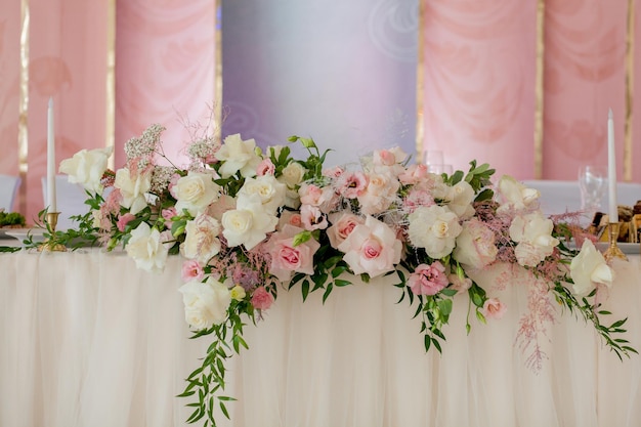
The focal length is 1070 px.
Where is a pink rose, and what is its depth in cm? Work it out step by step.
Pixel: (372, 248)
Opposite edges: (339, 250), (401, 244)
Apparent size = √((401 - 339)² + (250 - 244)²) = 62 px
Physical size ≈ 11.2 cm
Depth = focal length · physical size / apparent size = 1070 · 11.2 / 62 = 193.3 cm
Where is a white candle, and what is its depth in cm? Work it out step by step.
Pixel: (611, 169)
Opposite edges: (610, 109), (613, 221)
Apparent size = √((613 - 610)² + (221 - 109)²) = 112 px
Physical size ≈ 23.2 cm
Depth = focal length · physical size / apparent size = 1070 · 23.2 / 112 = 221.6 cm
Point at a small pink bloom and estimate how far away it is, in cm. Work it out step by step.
Pixel: (428, 279)
Opposite edges: (410, 286), (444, 272)
Apparent size = √((444 - 410)² + (286 - 272)²) = 37 px
Physical size ≈ 6.8 cm
Depth = focal length · physical size / apparent size = 1070 · 6.8 / 37 = 196.6 cm
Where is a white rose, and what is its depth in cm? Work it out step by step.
Pixel: (589, 269)
Opposite edges: (589, 293), (590, 241)
Apparent size = √((590 - 589)² + (293 - 241)²) = 52 px
Physical size ≈ 9.6 cm
Depth = focal length · physical size / apparent size = 1070 · 9.6 / 52 = 197.5 cm
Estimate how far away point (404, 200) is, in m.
1.977
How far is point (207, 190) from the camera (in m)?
1.955
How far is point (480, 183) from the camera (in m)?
2.099
